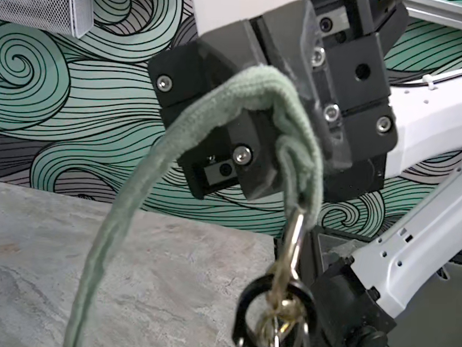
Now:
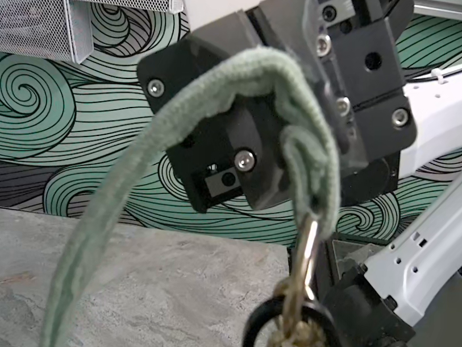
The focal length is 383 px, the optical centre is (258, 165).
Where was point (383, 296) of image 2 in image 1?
[367, 287]
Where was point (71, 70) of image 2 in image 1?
[68, 45]
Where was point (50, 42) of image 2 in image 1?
[49, 14]
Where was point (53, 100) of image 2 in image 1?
[47, 74]
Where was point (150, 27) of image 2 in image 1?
[152, 7]
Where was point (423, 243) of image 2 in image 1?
[408, 239]
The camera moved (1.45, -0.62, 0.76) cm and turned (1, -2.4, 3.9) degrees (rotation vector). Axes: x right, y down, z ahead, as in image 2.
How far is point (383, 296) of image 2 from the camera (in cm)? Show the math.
Same point in image 1: (367, 287)
Lens distortion: small, but non-square pixels can throw off triangulation
Depth ≈ 39.8 cm
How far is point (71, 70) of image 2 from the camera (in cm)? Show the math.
Same point in image 1: (68, 45)
Lens distortion: small, but non-square pixels can throw off triangulation
Depth ≈ 64.5 cm
